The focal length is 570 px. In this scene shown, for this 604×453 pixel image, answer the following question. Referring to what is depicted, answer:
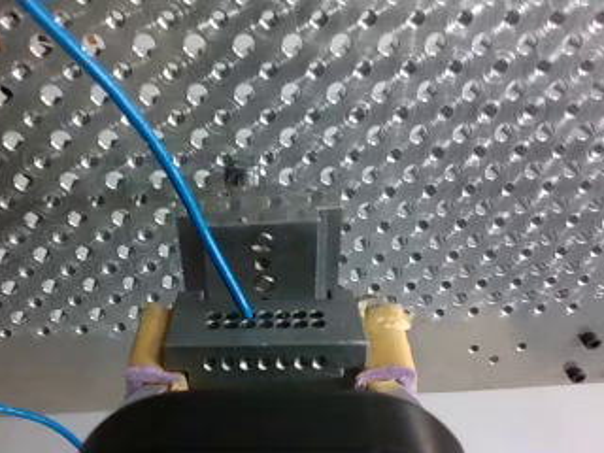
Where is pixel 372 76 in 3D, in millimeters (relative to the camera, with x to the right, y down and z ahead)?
(30, -64, 249)

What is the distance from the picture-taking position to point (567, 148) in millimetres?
282

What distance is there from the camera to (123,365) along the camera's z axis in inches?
12.63

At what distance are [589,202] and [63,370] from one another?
29.9 centimetres

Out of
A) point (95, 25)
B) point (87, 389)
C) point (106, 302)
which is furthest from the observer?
point (87, 389)

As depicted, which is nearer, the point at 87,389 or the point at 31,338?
the point at 31,338

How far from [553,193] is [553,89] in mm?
55

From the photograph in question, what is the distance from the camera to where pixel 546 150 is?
28.0cm

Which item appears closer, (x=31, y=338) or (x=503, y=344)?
(x=31, y=338)

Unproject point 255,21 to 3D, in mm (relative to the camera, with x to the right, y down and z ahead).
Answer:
(-19, -82, 229)

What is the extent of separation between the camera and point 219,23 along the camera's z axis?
0.747 feet

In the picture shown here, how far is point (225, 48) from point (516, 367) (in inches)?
10.47

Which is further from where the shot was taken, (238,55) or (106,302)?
(106,302)

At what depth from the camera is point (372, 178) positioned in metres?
0.278

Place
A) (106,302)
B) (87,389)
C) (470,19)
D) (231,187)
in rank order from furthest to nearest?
(87,389), (106,302), (231,187), (470,19)

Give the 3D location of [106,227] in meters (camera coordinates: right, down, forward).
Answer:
(-0.095, 0.000, 0.271)

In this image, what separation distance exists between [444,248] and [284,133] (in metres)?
0.109

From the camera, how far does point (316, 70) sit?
245 millimetres

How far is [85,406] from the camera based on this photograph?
1.102 feet

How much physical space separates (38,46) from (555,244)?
26.9 centimetres

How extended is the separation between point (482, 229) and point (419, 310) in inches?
2.35

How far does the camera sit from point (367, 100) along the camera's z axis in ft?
0.835

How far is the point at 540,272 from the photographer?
324mm
